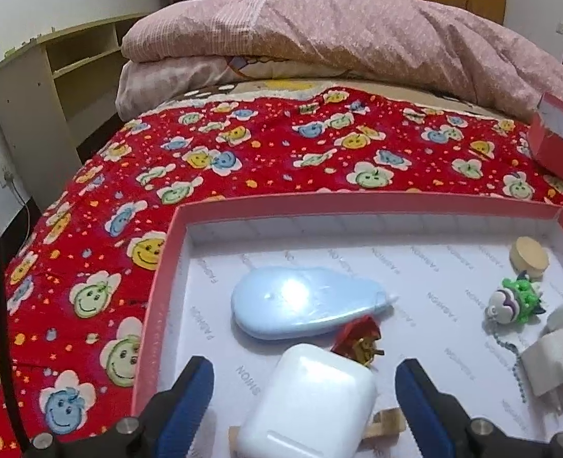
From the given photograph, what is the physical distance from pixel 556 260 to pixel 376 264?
15.6 centimetres

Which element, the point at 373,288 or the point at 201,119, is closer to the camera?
the point at 373,288

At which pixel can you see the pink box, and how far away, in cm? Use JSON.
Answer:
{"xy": [151, 320], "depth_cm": 13.0}

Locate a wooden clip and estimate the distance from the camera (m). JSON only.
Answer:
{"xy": [385, 424], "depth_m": 0.108}

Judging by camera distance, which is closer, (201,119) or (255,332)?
(255,332)

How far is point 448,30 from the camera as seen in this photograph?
20.18 inches

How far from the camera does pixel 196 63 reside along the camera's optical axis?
0.579 meters

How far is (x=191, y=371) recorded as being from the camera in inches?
3.91

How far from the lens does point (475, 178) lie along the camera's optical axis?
26.7 centimetres

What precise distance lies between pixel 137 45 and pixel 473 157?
26.61 inches

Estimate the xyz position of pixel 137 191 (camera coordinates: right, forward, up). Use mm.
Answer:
(-129, 264, 37)

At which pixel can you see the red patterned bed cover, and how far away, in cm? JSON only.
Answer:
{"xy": [264, 155], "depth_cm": 29.6}

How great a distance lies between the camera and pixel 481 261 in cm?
17.8

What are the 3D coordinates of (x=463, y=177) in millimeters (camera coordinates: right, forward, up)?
(173, 266, 55)

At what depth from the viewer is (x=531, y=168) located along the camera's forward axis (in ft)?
0.990

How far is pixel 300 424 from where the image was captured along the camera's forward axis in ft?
0.308

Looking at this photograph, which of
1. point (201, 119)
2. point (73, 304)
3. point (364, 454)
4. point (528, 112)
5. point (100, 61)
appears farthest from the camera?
point (100, 61)

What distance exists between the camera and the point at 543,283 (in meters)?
0.162

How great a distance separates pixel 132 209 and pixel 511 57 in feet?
2.613

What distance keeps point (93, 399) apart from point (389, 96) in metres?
0.580
